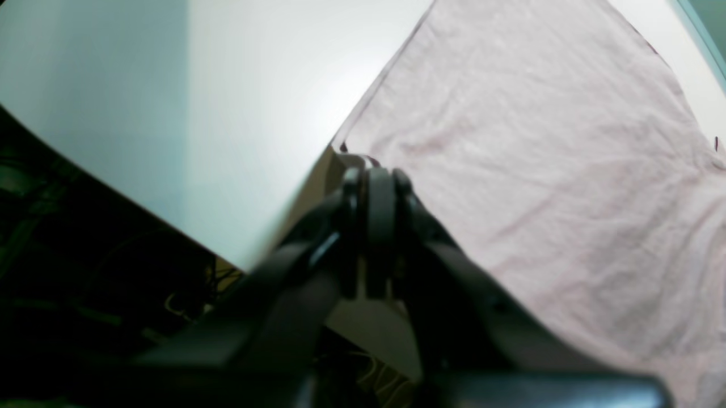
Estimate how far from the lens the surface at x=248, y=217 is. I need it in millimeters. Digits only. 191
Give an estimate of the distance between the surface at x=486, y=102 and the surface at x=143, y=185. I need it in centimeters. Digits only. 26.8
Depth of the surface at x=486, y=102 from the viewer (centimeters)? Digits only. 27.6
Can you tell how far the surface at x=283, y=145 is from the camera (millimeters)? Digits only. 207
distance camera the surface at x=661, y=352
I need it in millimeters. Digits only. 316
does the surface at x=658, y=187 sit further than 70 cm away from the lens no
